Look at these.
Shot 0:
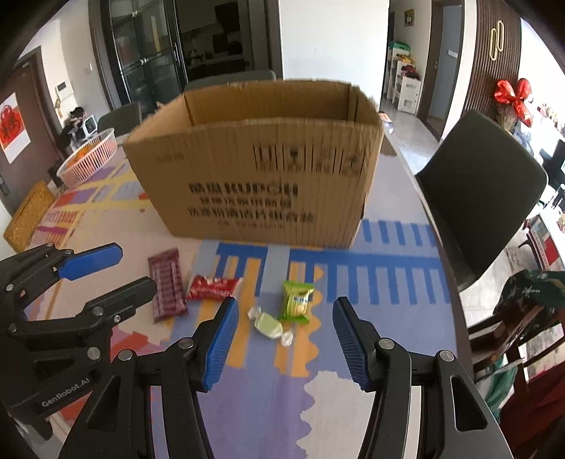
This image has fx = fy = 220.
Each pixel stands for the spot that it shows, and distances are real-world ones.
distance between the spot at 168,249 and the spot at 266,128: 20.6 centimetres
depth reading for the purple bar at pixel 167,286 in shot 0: 21.8 centimetres
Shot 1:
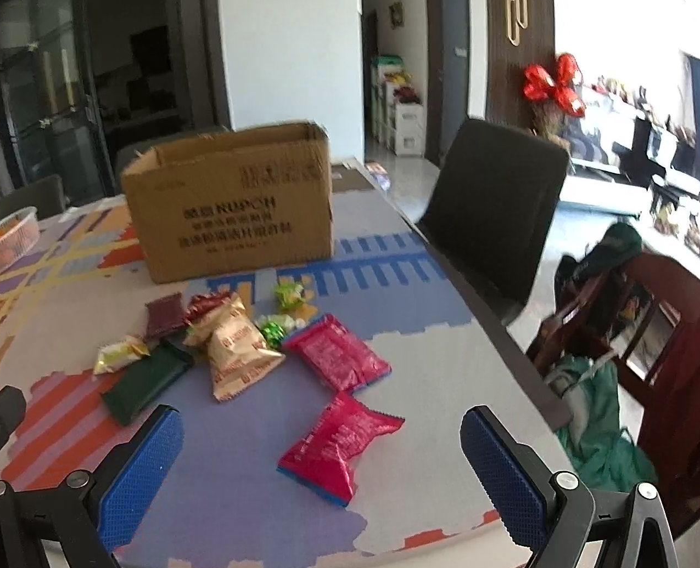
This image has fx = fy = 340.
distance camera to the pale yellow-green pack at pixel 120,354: 25.9 centimetres
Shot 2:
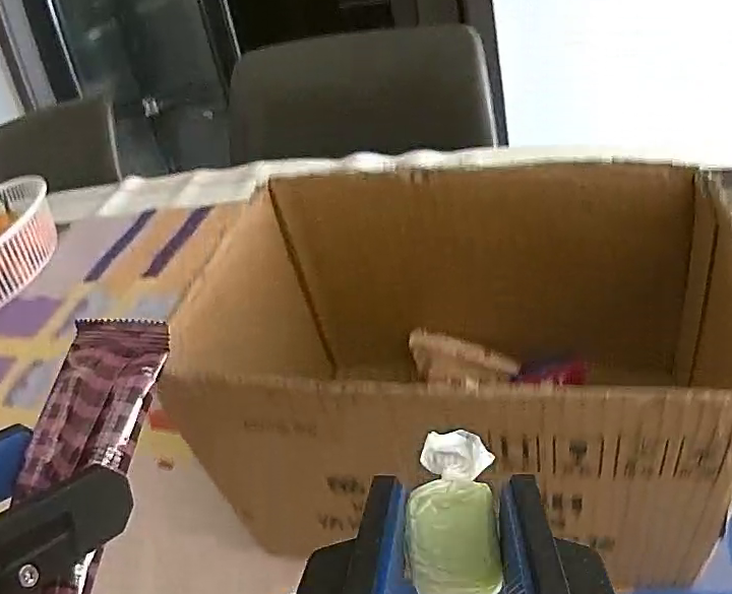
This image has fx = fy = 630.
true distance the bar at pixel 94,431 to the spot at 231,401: 8.2 centimetres
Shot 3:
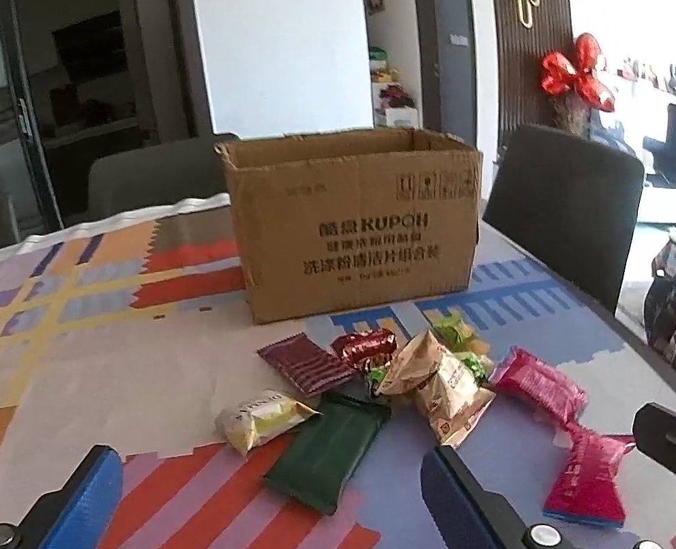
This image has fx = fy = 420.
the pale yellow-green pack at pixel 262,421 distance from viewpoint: 25.6 centimetres
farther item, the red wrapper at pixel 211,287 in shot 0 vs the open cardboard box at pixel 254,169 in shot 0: the red wrapper
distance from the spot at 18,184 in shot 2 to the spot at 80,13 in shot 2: 130.6 centimetres
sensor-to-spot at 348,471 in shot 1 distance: 18.7 centimetres
